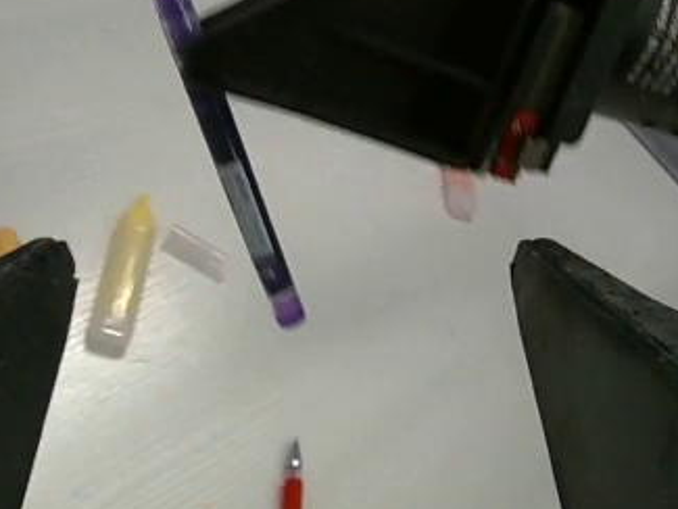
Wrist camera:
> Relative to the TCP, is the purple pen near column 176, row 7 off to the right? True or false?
false
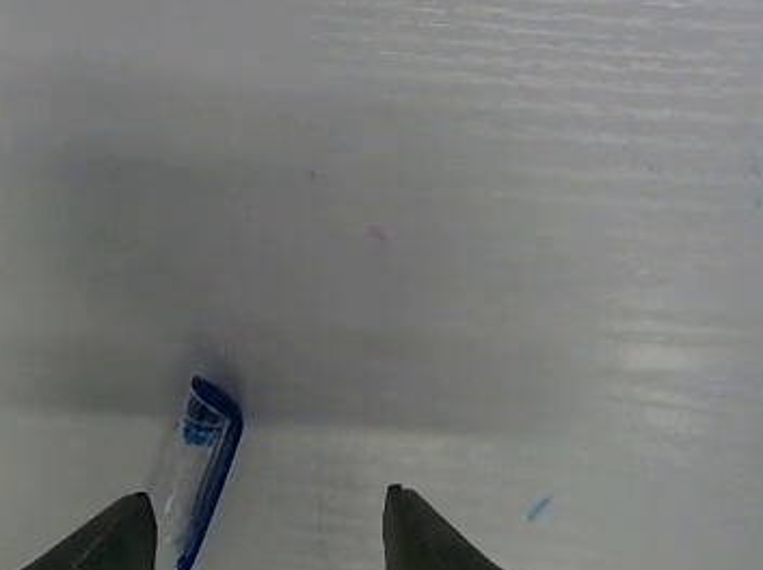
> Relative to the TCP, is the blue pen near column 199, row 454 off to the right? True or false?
false
